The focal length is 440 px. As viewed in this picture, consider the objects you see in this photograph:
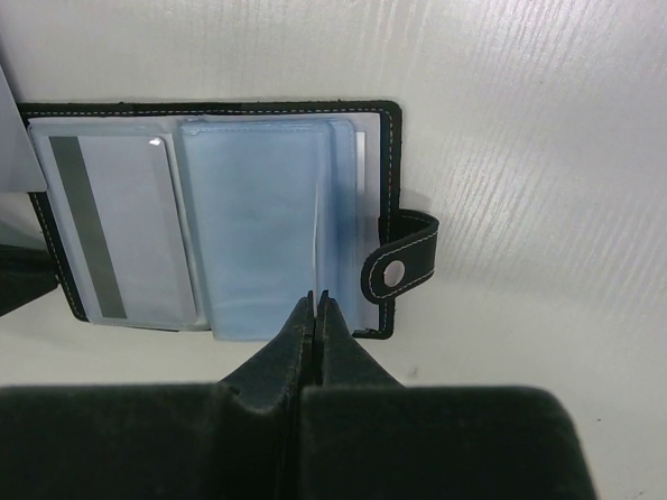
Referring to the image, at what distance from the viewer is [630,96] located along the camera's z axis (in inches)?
5.91

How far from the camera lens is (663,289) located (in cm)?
18.0

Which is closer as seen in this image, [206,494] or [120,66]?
[206,494]

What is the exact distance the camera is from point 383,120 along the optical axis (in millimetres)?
161

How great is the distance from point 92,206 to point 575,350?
0.223 metres

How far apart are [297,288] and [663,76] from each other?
0.153m

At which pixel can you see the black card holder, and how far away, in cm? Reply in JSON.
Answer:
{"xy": [211, 109], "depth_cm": 16.9}

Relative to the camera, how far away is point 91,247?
19.6 cm

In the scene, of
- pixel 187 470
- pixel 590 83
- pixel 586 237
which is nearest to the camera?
pixel 187 470

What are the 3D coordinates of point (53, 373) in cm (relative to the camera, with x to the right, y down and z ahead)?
(-15.8, 7.0, 24.6)

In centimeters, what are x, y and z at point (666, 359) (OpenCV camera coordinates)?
(15.0, 4.9, 19.5)

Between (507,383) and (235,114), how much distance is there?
0.174 metres

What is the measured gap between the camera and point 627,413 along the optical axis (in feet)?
0.693

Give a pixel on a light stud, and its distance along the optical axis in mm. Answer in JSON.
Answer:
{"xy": [395, 271], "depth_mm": 154}

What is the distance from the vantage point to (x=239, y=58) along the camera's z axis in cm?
16.0

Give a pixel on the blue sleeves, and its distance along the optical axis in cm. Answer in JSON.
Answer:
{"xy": [255, 225], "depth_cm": 17.6}

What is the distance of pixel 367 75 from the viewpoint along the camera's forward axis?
0.157 m

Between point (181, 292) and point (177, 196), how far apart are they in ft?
0.150

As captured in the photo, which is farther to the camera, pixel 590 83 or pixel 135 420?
pixel 590 83

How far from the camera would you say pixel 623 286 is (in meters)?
0.182
